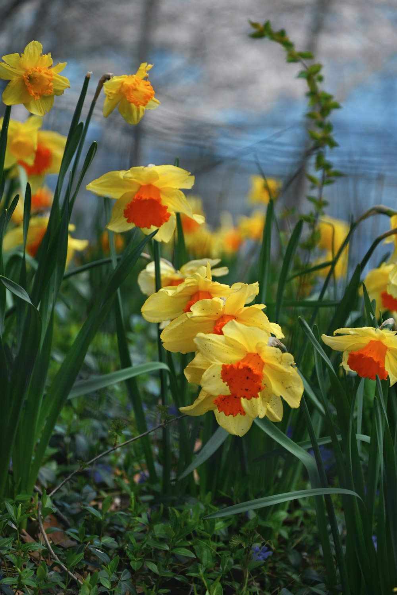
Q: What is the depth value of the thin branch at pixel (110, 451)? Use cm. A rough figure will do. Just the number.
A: 53
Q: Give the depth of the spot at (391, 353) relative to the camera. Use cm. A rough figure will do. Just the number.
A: 49
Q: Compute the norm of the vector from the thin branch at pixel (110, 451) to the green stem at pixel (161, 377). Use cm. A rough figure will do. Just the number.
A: 10
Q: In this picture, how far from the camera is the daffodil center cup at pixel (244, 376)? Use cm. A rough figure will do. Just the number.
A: 44
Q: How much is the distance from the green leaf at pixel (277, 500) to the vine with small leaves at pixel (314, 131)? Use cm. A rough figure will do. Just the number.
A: 39
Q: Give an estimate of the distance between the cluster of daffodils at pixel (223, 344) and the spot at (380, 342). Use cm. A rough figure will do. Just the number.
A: 10
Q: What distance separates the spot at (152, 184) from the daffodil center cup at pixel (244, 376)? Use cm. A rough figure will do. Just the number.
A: 18
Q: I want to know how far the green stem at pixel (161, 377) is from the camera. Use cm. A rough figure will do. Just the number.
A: 62
